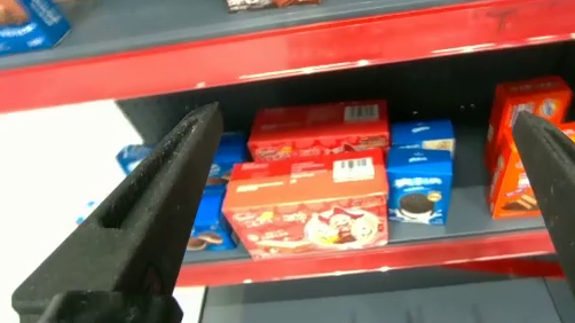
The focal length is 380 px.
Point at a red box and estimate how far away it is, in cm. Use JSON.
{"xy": [304, 204], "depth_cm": 50.4}
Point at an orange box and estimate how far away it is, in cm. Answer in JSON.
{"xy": [540, 95], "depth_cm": 55.6}
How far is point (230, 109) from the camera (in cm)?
74.3
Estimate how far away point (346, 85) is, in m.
0.70
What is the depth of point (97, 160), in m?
0.79
